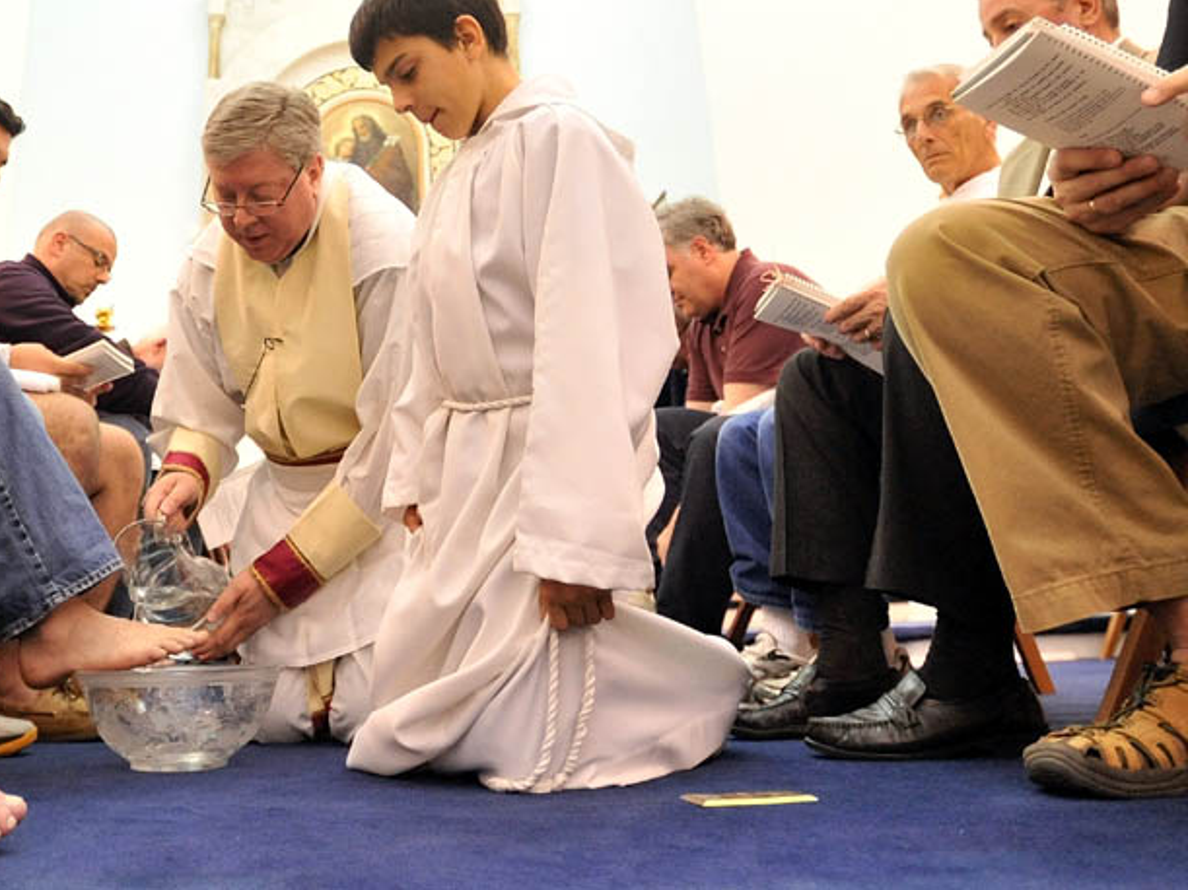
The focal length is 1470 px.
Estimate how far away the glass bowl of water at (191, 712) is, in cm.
226.8
